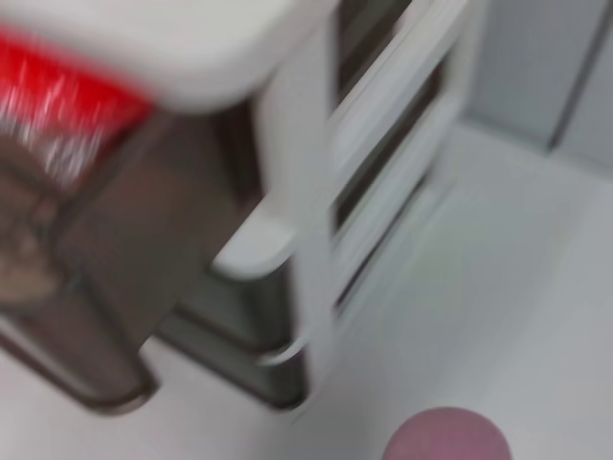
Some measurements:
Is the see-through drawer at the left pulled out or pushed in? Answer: Pulled out
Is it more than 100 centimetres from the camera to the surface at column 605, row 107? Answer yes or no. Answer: no
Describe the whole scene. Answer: The photo is blurry and shows a white-framed storage unit with see-through, brownish-grey drawers, standing on a pale surface. Something bright red is visible at the upper left, and a rounded pink shape pokes in at the bottom edge. A grey surface with a dark vertical line is in the background at the upper right.
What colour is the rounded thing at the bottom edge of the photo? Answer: Pink
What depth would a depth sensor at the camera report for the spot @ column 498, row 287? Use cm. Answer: 43.3 centimetres
